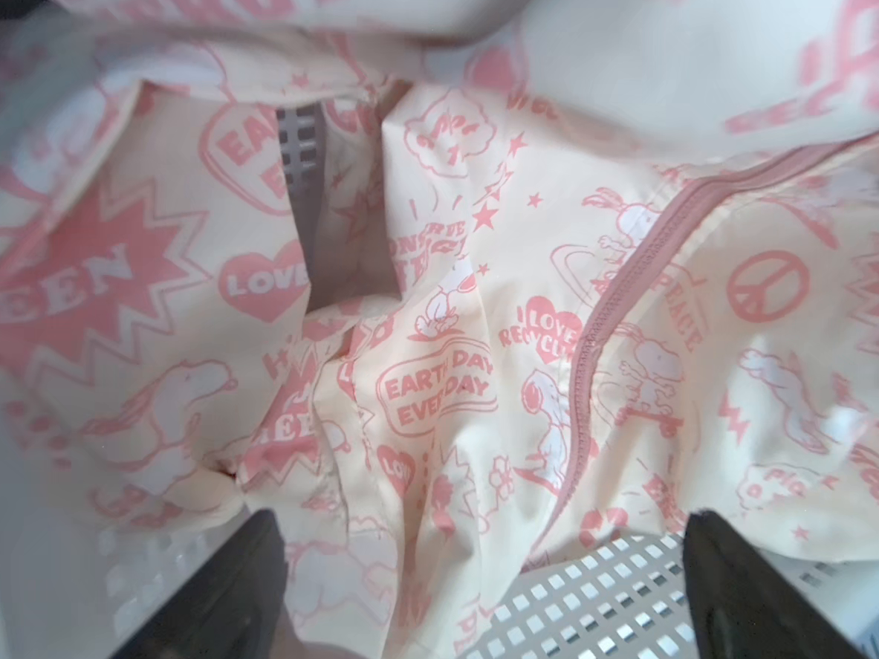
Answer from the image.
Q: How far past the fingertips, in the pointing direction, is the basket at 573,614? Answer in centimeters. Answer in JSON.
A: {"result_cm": 9.7}
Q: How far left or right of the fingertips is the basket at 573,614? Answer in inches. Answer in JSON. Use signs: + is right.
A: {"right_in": 2.0}
